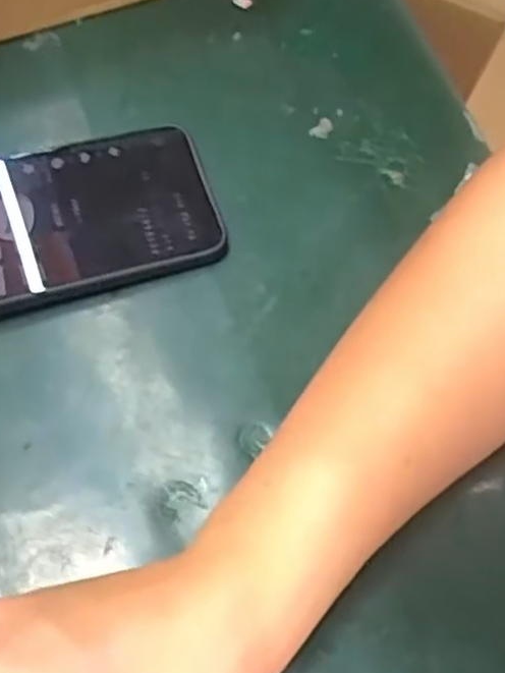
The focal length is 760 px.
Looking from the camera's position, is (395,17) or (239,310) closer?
(239,310)

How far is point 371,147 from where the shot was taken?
0.39m

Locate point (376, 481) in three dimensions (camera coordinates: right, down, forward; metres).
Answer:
(0.042, 0.050, 0.271)

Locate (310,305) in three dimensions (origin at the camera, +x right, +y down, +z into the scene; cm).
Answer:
(2.6, -1.5, 35.8)

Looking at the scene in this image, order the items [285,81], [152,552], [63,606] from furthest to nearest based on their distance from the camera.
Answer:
[285,81]
[152,552]
[63,606]

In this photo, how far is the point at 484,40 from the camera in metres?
1.04

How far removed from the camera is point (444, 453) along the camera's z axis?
0.28 metres

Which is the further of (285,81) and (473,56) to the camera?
(473,56)

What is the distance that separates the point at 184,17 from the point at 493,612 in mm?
329

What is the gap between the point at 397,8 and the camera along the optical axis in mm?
430

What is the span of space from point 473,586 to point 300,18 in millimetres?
300

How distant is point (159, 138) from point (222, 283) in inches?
3.20

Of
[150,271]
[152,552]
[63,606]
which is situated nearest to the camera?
[63,606]

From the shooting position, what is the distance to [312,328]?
1.157ft

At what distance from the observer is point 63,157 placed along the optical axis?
0.36m

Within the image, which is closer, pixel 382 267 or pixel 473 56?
pixel 382 267

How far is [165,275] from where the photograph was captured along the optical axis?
346 millimetres

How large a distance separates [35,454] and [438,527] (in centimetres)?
16.9

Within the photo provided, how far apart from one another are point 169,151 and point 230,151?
32 millimetres

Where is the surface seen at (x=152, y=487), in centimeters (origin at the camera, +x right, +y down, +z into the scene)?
(-4.2, 6.2, 31.7)

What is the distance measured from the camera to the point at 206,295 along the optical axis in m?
0.35

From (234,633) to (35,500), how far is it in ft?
0.36

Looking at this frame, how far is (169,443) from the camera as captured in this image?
32.5 cm
